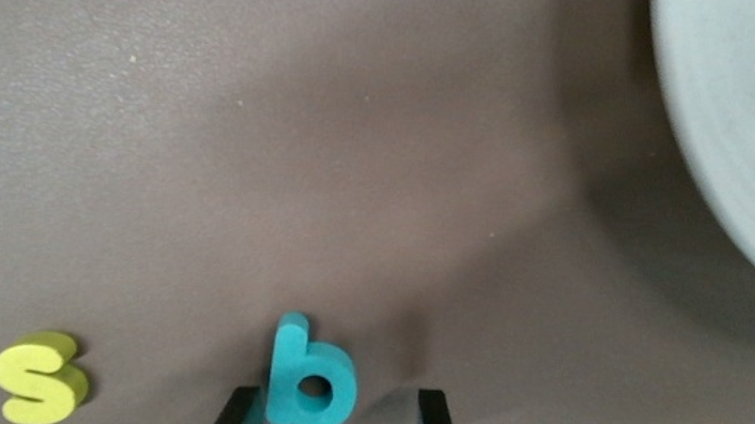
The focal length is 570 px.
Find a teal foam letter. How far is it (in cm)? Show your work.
Location: (300, 358)
Edges: (272, 367), (354, 379)
Span in pixels = sqrt((354 - 272)^2 + (379 - 367)^2) = 83 px
Real span ≈ 2.3 cm
Distance = focal length * real span / span in pixels = 570 * 2.3 / 83 = 15.8 cm
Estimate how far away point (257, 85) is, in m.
0.14
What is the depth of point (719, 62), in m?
0.14
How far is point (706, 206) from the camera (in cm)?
15.5
